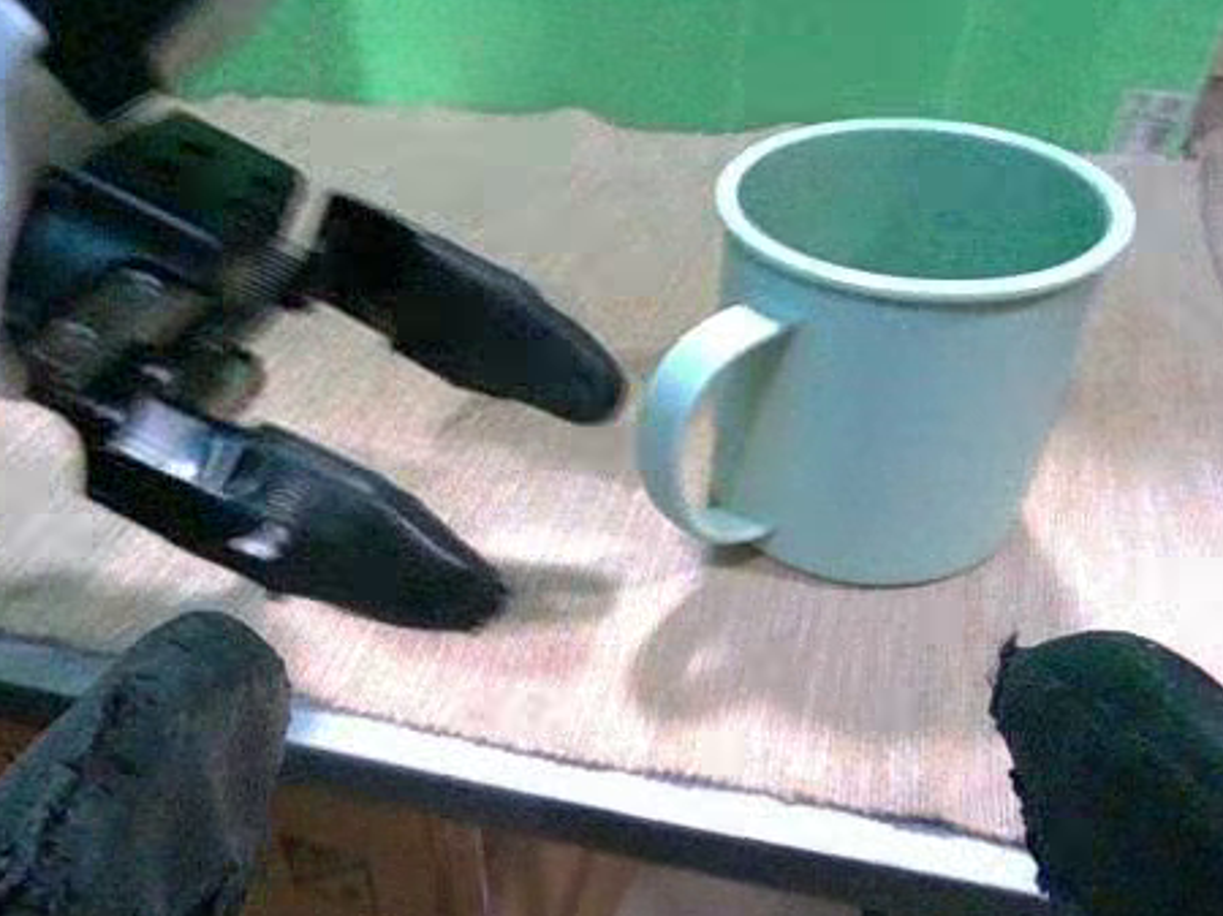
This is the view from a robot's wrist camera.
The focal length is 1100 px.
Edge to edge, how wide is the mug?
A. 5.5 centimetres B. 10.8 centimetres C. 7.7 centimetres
C
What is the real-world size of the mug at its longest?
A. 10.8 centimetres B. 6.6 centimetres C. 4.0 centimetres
A
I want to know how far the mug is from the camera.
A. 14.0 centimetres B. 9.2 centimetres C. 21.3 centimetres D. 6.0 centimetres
C
